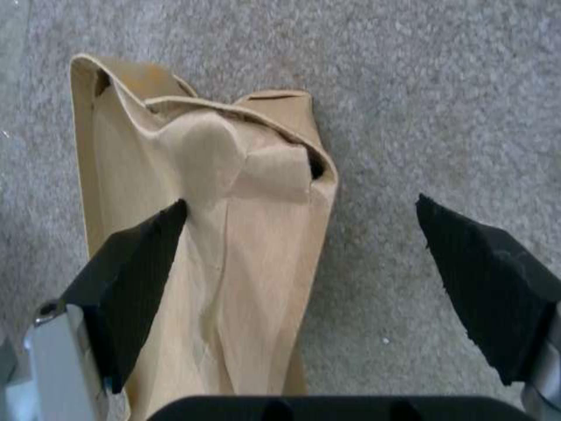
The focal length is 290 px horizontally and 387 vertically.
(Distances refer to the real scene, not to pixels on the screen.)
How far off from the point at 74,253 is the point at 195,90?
144 millimetres

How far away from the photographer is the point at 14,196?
0.695ft

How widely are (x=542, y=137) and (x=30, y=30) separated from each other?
10.74 inches

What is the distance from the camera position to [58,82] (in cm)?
18.0

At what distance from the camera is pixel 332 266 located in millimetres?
161

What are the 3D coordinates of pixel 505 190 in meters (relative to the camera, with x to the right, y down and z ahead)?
(0.097, -0.006, 0.123)

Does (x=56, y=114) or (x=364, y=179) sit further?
(x=56, y=114)

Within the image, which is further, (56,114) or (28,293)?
(28,293)

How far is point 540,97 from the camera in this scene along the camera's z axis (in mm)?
111

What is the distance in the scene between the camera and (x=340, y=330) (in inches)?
6.64

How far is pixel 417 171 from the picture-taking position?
135 mm

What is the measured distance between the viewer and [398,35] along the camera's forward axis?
4.89 inches

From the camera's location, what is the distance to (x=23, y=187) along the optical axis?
208 mm

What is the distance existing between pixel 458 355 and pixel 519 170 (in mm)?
76

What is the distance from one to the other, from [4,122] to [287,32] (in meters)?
0.204

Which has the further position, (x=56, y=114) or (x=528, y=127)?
(x=56, y=114)

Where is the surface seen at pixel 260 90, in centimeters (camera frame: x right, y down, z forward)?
(-1.1, -4.7, 15.0)

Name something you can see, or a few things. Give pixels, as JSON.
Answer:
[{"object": "bag", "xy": [234, 264]}]
